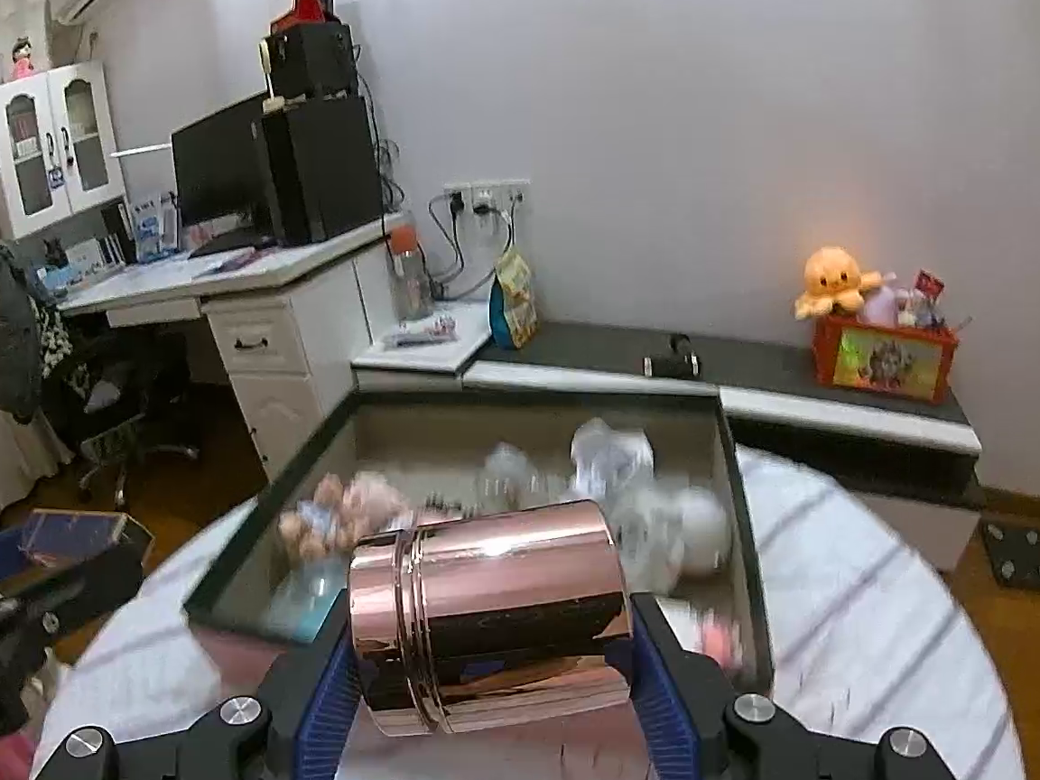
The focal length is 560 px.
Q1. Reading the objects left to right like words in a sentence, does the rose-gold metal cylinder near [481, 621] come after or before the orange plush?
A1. Before.

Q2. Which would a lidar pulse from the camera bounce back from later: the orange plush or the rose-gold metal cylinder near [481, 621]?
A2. The orange plush.

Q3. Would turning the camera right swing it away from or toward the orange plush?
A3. Toward.

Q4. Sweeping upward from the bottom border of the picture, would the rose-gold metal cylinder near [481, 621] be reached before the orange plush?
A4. Yes.

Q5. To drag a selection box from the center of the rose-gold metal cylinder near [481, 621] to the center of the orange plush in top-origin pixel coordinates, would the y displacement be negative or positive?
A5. Negative.

